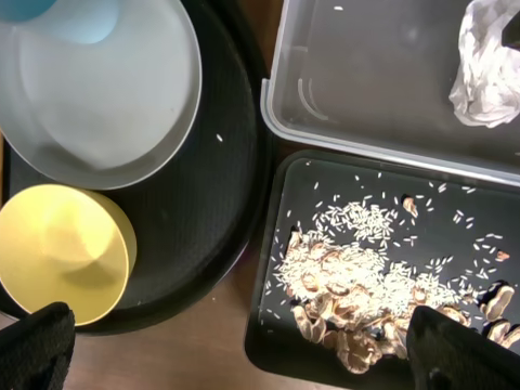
### For a student exercise: find the displacement, in the gripper frame, from the fingertips to the white napkin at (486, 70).
Estimate: 6.3 in right, 2.0 in up and 6.6 in forward.

